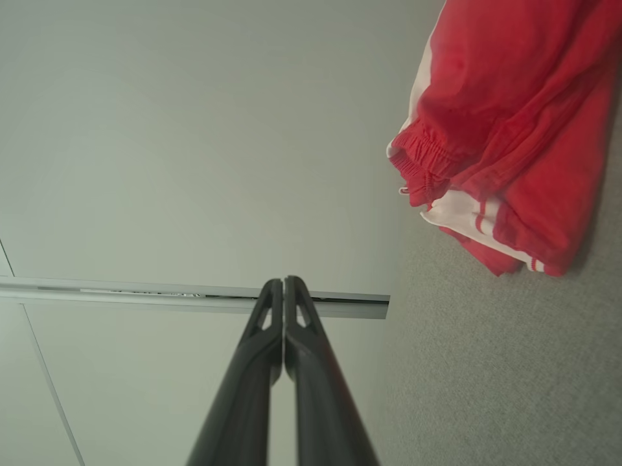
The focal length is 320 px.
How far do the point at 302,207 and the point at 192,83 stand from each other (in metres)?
0.318

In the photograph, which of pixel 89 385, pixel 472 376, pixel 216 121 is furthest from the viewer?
pixel 89 385

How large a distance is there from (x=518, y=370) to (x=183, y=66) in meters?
0.640

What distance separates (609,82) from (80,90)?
2.396 feet

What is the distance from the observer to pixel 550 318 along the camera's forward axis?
213mm

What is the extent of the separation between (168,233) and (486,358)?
0.609 meters

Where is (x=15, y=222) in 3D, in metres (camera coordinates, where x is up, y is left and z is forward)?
(0.025, 0.649, 0.638)

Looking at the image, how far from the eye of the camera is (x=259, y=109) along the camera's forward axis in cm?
60.7

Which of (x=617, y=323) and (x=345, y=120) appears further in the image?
(x=345, y=120)

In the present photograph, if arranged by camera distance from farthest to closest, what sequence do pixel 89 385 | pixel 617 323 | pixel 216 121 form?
pixel 89 385 > pixel 216 121 > pixel 617 323

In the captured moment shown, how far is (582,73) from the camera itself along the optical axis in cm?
20.2

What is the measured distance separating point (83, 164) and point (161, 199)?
16.5 centimetres

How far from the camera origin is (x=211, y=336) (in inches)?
30.51

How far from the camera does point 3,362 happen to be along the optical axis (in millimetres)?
728

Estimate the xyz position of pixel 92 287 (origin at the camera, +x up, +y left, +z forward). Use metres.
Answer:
(-0.128, 0.518, 0.706)

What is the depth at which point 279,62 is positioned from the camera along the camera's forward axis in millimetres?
581

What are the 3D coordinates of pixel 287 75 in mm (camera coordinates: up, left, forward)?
(283, 44, 592)

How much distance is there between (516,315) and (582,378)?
0.210 feet

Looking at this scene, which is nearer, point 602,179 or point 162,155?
point 602,179

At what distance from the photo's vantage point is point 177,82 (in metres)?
0.575

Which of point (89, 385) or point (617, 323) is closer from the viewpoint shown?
point (617, 323)

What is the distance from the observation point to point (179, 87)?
0.578 metres

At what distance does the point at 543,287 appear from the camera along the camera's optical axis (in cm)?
22.4
